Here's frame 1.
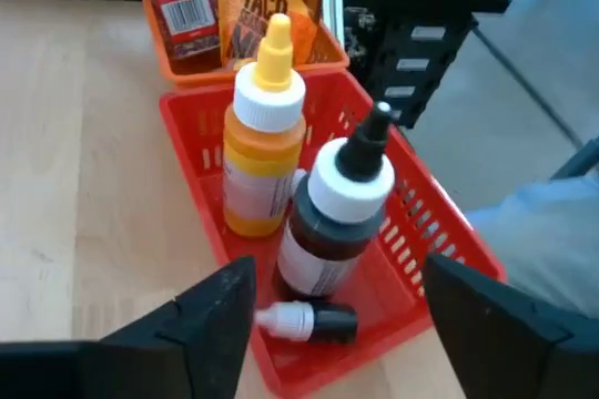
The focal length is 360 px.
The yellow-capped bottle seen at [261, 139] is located 61 millimetres from the end effector's fingertips.
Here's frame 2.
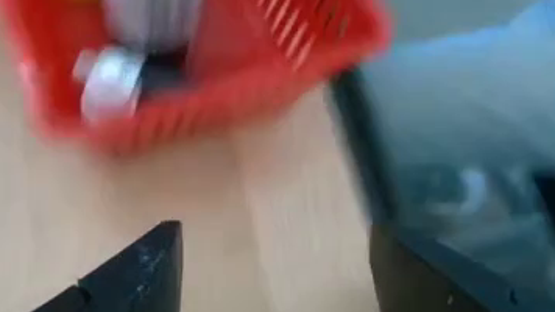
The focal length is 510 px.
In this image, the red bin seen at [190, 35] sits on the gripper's left.
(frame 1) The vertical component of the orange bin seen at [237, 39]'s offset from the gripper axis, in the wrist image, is 76 millimetres up.
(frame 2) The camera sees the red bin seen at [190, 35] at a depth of 181 millimetres.
